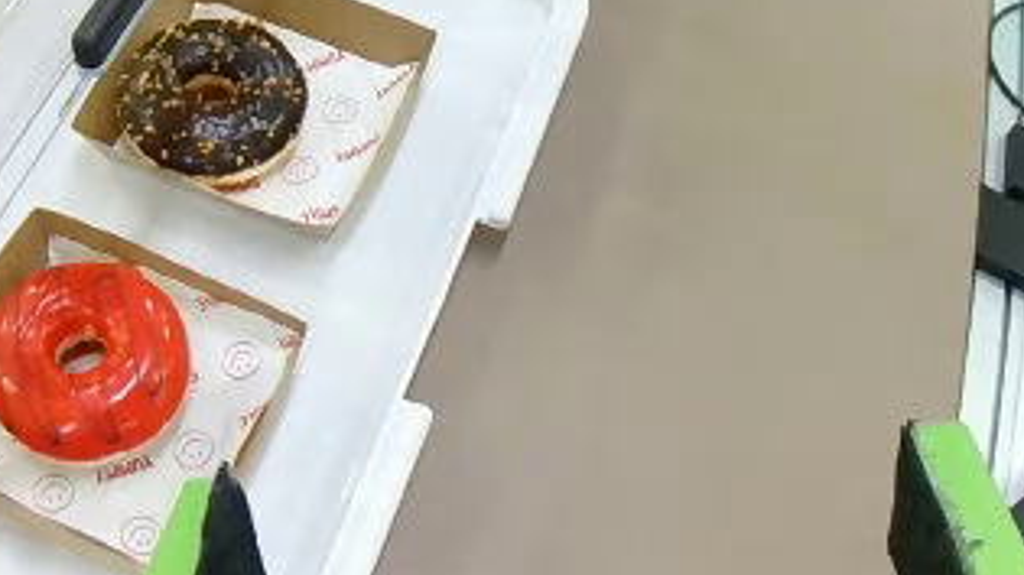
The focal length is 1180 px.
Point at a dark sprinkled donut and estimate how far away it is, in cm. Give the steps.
Pixel: (216, 89)
Endpoints: (121, 103), (307, 103)
Size in the image = 307 - 121 = 186 px
True size ≈ 9.2 cm
Depth = focal length · true size / size in the image = 1180 · 9.2 / 186 = 58.4 cm
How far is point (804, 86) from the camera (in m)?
0.655
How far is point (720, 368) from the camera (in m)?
0.551
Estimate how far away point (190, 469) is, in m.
0.475
